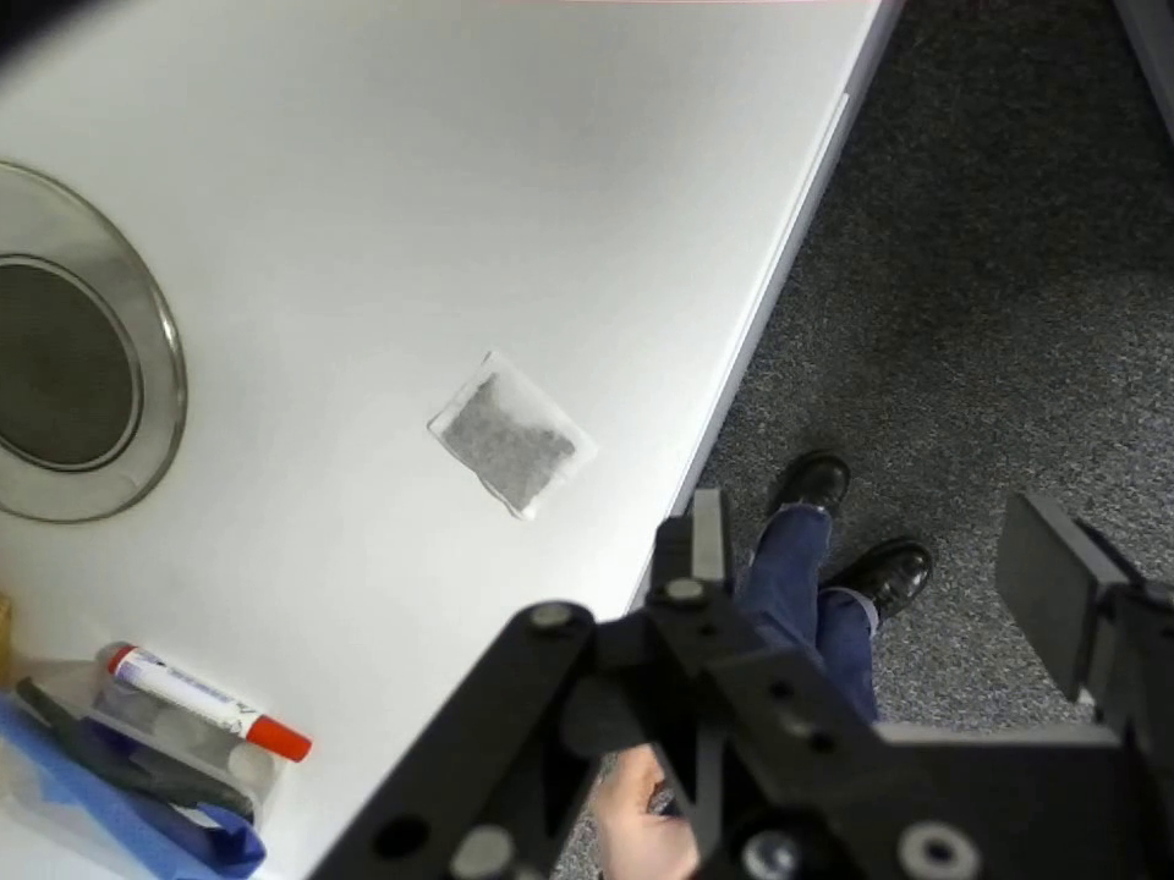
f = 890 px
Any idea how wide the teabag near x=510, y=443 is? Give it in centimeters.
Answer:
7.6 centimeters.
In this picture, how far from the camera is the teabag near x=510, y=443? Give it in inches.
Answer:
19.5 inches.
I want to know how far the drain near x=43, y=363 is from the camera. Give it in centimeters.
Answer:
52.5 centimeters.
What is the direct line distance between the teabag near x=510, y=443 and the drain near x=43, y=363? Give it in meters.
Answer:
0.286 meters.
